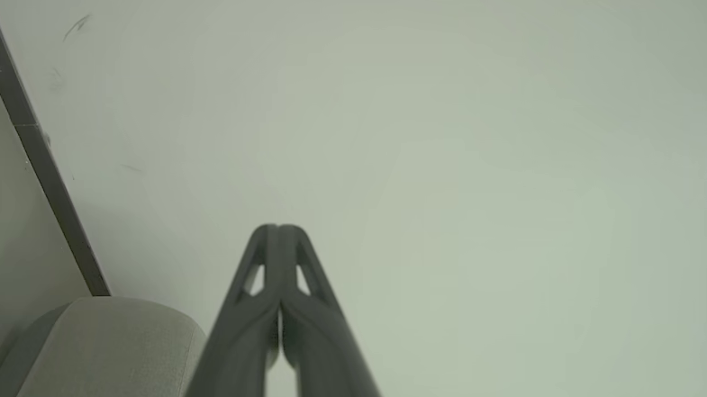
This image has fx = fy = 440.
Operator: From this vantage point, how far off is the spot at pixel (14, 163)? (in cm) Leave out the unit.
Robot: 72.9
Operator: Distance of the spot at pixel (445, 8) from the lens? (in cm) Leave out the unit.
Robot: 69.5
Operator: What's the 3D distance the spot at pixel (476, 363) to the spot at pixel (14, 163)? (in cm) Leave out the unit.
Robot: 116.1
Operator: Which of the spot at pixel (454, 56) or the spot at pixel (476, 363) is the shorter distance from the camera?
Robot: spot at pixel (454, 56)
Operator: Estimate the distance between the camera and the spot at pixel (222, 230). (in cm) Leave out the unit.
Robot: 89.4
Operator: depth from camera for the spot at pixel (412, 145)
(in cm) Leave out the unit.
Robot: 82.4
